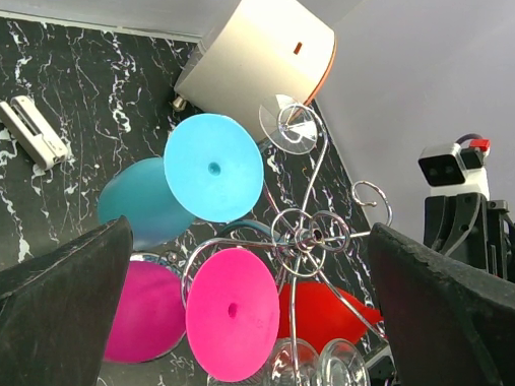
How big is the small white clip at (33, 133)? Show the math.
Actual span ~ 9.9 cm
Edge pixels: (10, 102), (55, 162)
Apparent span = sqrt((55 - 10)**2 + (162 - 102)**2) = 75 px
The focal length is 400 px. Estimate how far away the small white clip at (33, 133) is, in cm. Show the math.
Distance = focal length * actual span / apparent span = 400 * 9.9 / 75 = 52.8 cm
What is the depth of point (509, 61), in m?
0.735
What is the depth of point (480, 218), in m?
0.383
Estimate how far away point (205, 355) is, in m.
0.215
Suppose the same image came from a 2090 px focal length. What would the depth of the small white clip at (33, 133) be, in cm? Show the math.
Distance = focal length * actual span / apparent span = 2090 * 9.9 / 75 = 275.9 cm
